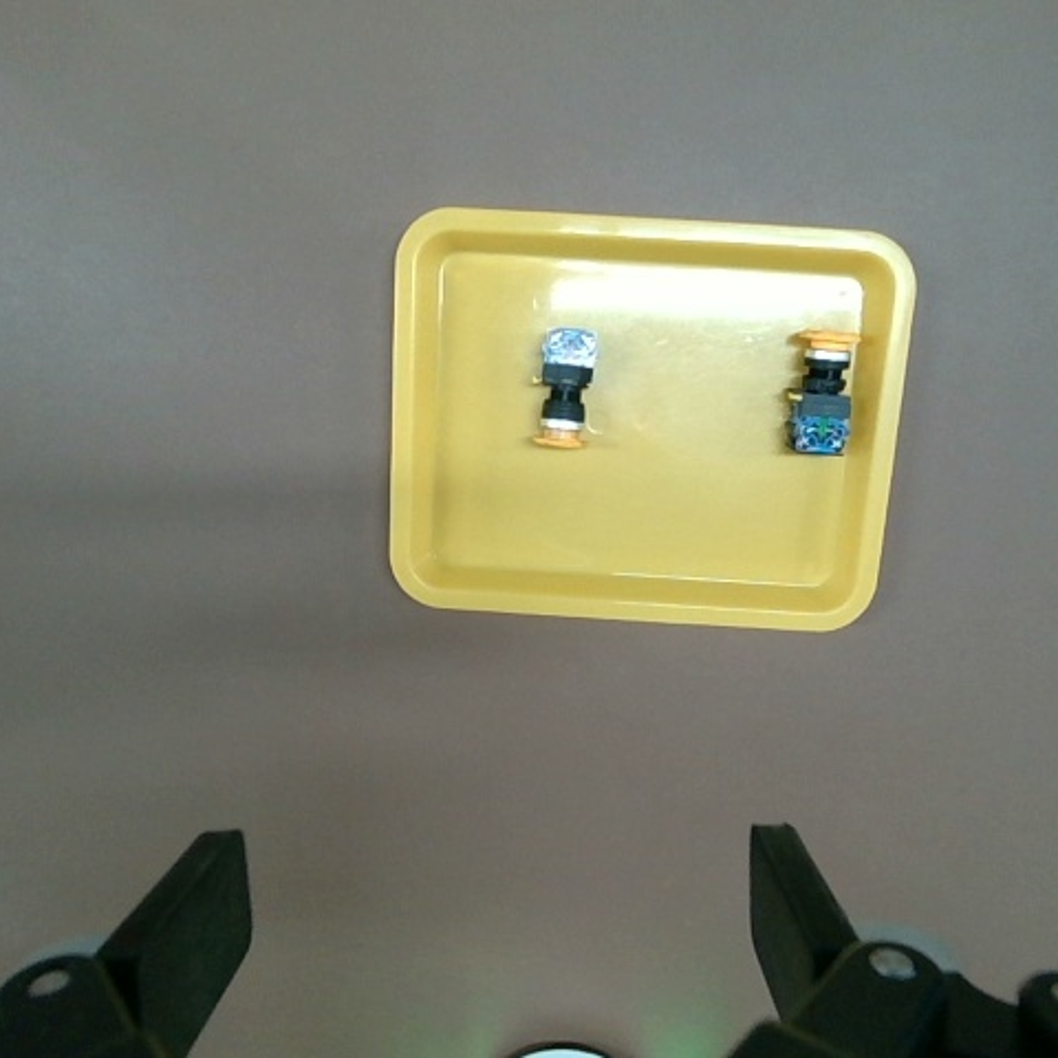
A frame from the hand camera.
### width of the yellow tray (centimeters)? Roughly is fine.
approx. 33 cm

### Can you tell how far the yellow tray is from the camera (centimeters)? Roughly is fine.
approx. 60 cm

